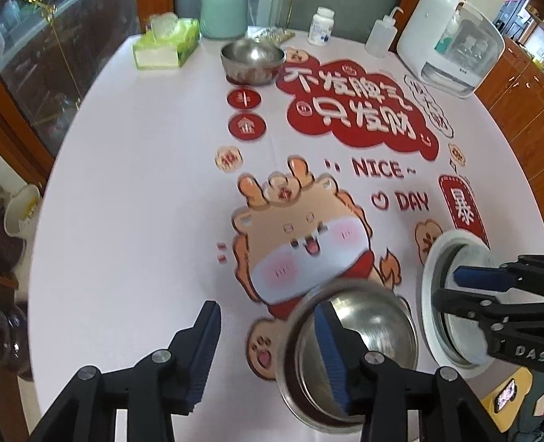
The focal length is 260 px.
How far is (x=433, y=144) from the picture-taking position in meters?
0.434

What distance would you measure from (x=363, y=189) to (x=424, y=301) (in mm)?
173

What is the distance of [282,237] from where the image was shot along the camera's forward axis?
30.0 centimetres

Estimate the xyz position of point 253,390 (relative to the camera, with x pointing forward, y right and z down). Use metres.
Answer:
(0.224, -0.018, 0.173)

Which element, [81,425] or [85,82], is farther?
[85,82]

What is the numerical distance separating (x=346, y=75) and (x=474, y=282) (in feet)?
1.582

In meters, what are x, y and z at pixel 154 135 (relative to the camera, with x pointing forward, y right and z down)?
(0.339, -0.170, -0.130)

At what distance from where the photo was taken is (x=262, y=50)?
396 millimetres

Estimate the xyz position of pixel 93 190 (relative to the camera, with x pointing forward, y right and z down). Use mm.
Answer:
(289, -240, -47)

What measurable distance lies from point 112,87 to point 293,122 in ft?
1.163

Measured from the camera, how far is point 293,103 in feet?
1.328

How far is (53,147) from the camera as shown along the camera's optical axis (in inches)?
32.18

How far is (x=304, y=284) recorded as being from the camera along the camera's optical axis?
11.03 inches

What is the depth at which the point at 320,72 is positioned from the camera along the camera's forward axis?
18.30 inches

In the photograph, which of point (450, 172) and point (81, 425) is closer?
point (81, 425)

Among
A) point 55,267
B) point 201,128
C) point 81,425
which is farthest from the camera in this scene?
point 201,128

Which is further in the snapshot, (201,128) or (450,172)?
(450,172)

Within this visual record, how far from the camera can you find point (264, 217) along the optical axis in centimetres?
30.7

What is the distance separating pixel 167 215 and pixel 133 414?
0.871 feet

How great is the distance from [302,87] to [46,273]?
0.505m

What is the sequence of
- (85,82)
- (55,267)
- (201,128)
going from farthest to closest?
(85,82)
(201,128)
(55,267)

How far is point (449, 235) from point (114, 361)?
0.471 metres

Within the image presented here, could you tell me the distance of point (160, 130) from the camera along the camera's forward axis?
0.344 metres
